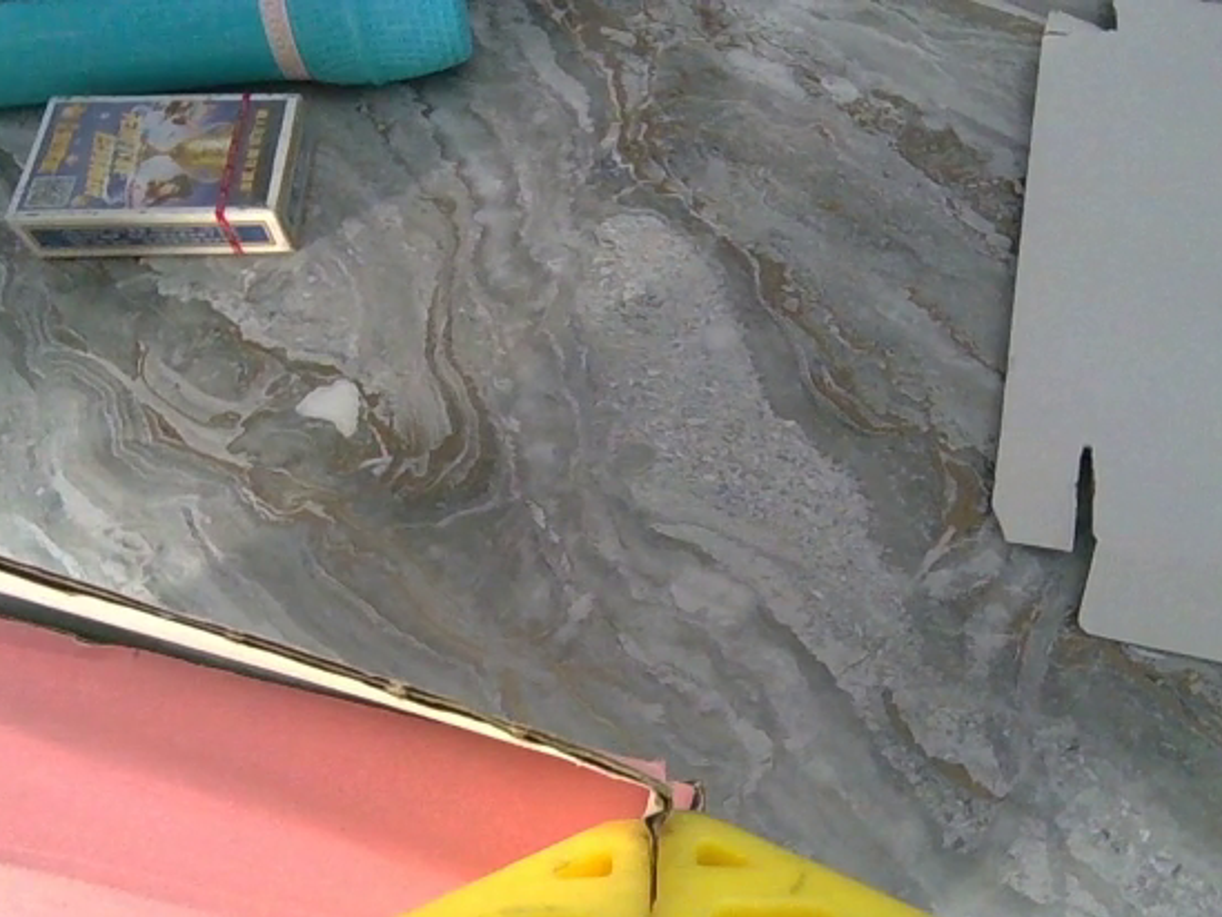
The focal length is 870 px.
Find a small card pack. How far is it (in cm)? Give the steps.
Location: (150, 174)
Edges: (20, 177), (292, 173)
Apparent size = √((292 - 20)² + (177 - 173)²) = 272 px
True size ≈ 9.1 cm
Distance from the camera = focal length · true size / apparent size = 870 · 9.1 / 272 = 29.1 cm
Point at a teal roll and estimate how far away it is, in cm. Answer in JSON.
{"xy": [194, 41], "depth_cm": 30.8}
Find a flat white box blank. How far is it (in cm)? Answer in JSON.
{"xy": [1196, 334], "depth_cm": 28.3}
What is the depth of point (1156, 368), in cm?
27.7
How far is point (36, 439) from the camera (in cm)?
26.8
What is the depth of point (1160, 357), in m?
0.279
